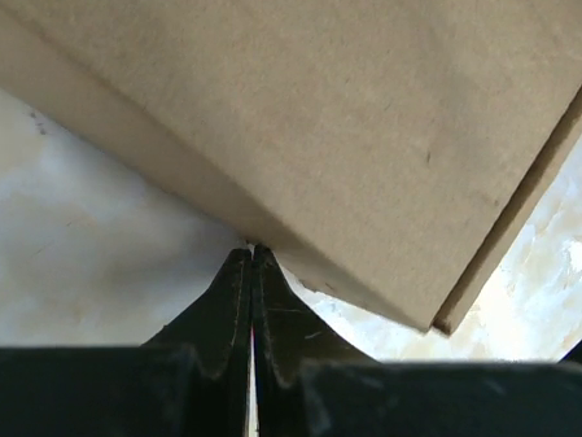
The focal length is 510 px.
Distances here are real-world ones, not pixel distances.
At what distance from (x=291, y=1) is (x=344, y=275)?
0.194ft

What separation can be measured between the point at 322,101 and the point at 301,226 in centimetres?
2.5

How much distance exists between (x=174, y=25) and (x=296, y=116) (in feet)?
0.092

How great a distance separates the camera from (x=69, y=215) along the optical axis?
0.412ft

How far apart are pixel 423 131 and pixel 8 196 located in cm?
9.9

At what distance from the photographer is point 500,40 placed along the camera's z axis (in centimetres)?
11.5

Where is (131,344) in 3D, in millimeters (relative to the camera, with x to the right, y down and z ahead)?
(-45, 35, 141)

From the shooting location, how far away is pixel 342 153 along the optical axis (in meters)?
0.104

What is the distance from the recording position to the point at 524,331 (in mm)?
225

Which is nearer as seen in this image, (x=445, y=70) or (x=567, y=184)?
(x=445, y=70)

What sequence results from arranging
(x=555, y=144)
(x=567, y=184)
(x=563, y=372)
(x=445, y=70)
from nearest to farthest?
(x=563, y=372)
(x=445, y=70)
(x=555, y=144)
(x=567, y=184)

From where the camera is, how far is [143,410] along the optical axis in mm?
32

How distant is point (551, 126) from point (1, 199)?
13.6 centimetres

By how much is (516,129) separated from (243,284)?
2.94 inches

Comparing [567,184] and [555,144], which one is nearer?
[555,144]

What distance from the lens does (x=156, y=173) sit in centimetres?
12.3

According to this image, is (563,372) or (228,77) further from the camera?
(228,77)

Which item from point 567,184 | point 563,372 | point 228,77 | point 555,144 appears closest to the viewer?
point 563,372

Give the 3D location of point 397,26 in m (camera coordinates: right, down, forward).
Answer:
(0.021, -0.039, 0.102)

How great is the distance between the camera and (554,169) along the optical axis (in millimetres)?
132

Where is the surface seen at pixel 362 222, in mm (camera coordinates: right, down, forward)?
(15, 1, 110)

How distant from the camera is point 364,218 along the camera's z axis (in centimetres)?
11.0

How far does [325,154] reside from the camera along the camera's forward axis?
10.2 centimetres
